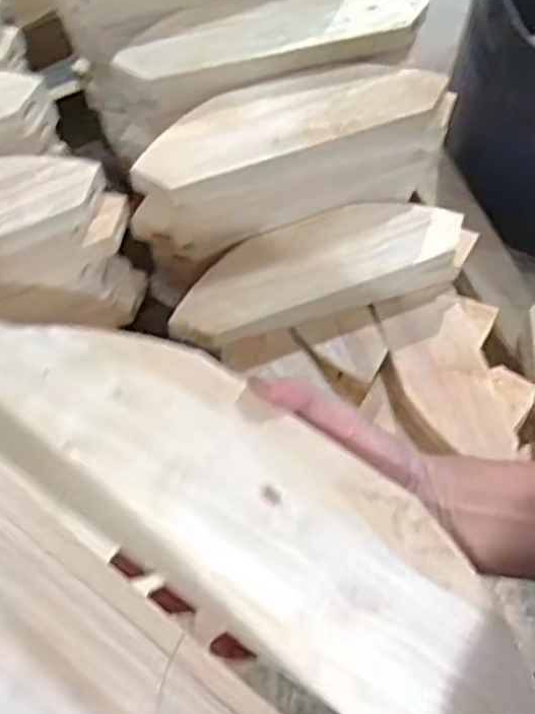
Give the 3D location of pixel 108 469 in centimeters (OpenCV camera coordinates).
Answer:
(-7.5, 5.2, 39.7)

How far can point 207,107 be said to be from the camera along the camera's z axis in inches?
31.55

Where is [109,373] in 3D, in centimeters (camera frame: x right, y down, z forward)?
(-7.8, 0.7, 40.6)

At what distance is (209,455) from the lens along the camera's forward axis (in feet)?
1.306

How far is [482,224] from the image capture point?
136.1 cm

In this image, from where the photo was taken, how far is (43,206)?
2.293 feet

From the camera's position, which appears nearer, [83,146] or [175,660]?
[175,660]

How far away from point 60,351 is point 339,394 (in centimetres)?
52.1

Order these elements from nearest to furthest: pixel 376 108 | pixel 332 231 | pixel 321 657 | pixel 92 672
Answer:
pixel 92 672
pixel 321 657
pixel 376 108
pixel 332 231

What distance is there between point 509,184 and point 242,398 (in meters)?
1.014

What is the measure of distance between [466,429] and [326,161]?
311mm

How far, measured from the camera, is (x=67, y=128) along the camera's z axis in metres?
1.440

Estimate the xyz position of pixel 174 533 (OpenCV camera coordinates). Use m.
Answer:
(-0.043, 0.079, 0.391)

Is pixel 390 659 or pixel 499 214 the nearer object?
pixel 390 659

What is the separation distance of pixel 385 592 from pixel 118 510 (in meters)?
0.126

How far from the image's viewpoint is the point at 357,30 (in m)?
0.792

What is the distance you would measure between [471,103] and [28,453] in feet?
3.184

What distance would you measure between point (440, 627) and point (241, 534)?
9.6 centimetres

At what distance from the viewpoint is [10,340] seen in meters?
0.408

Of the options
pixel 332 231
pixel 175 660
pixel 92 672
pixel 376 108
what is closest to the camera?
pixel 92 672

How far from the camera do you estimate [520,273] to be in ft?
4.429

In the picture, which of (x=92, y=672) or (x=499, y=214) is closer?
(x=92, y=672)

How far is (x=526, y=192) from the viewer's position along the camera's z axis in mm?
1283
